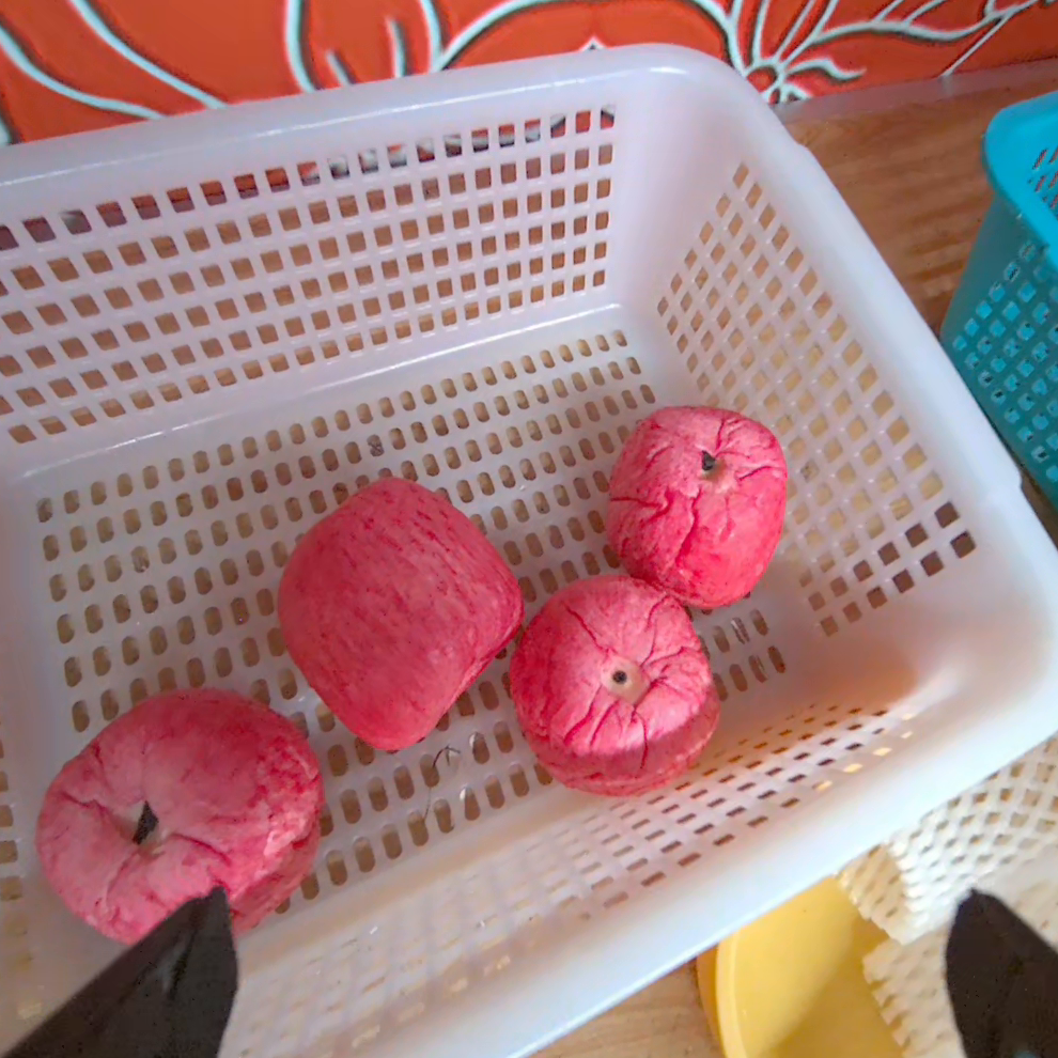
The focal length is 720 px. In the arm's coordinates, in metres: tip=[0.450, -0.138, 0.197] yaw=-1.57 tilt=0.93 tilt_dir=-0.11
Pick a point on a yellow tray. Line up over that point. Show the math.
Yellow tray: at (805, 1037)
Going straight down, the gripper lands at: (539, 916)
Error right in the image ≈ 0.098 m
Error up in the image ≈ -0.037 m
Image right, in the arm's axes = (cos(yaw), sin(yaw)) = (cos(-1.57), sin(-1.57)) = (0.001, -1.000)
Image up, in the arm's axes = (-sin(yaw), cos(yaw)) = (1.000, 0.001)
Move = error right · image right + error up · image up = 0.098 · (0.001, -1.000) + (-0.037) · (1.000, 0.001) = (-0.037, -0.098) m
Goal = tip + move = (0.450, -0.138) + (-0.037, -0.098) = (0.413, -0.236) m
Length of the move = √((-0.037)² + (-0.098)²) = 0.105 m
Lined up to begin with (within 0.02 m)? 0.105 ≥ 0.02, so no
